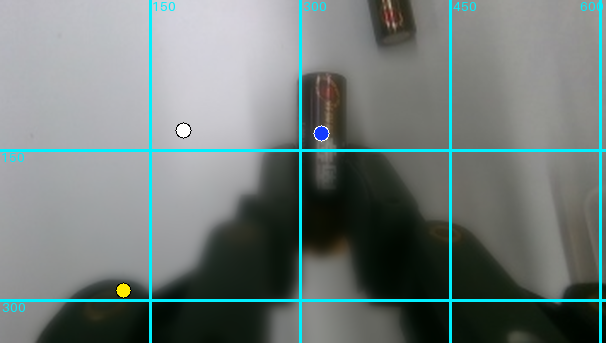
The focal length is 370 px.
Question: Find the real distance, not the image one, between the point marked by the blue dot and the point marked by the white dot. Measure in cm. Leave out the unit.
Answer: 6.0

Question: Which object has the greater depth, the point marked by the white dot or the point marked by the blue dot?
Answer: point marked by the white dot

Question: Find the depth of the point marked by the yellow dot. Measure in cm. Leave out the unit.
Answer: 6.0

